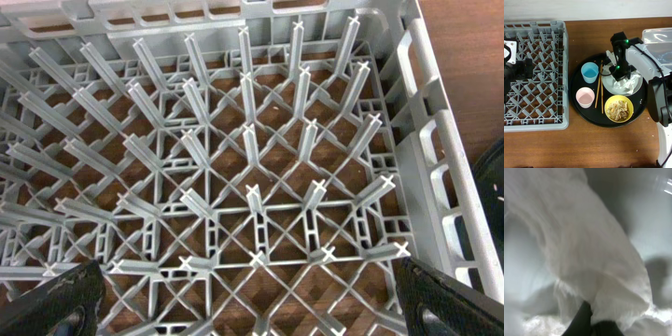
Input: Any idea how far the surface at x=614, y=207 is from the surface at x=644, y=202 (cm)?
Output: 1.5 centimeters
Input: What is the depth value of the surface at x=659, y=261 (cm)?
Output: 8.7 centimeters
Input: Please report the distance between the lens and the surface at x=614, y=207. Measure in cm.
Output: 7.9 centimeters
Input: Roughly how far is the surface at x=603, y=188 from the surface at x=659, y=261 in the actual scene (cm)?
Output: 5.2 centimeters
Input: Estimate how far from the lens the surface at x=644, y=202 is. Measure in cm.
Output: 7.6 centimeters
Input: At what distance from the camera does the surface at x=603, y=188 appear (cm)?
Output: 7.6 centimeters
